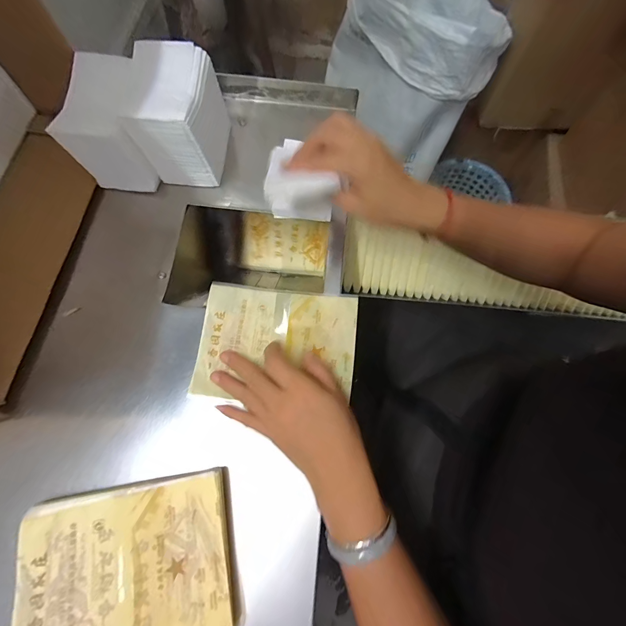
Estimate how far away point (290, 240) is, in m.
0.49
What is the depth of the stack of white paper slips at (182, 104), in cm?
35.2
